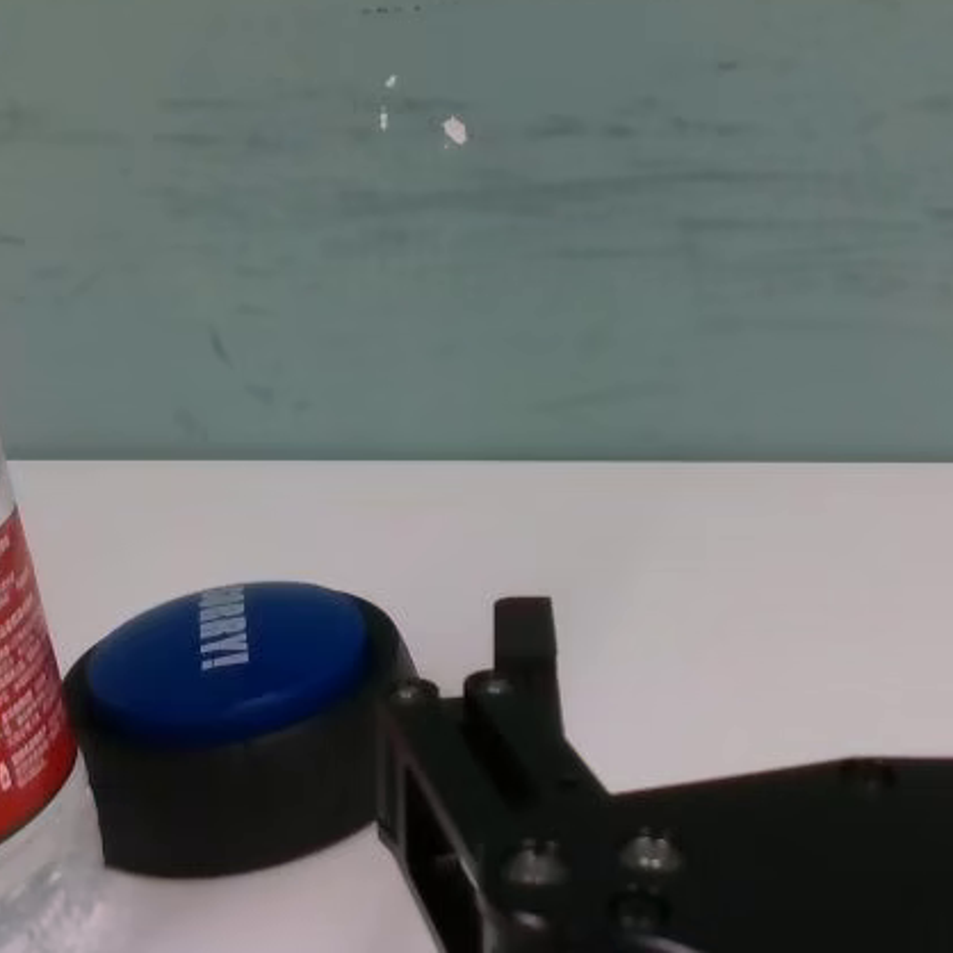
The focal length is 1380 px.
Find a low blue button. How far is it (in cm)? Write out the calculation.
Position in the image: (222, 666)
Edges: (90, 692), (365, 637)
Apparent size = sqrt((365 - 90)**2 + (692 - 637)**2) = 280 px
Real size ~ 6.1 cm
Distance from the camera = focal length * real size / apparent size = 1380 * 6.1 / 280 = 30.1 cm
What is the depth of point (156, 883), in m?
0.292
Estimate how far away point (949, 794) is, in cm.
11.4
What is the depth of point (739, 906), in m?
0.099
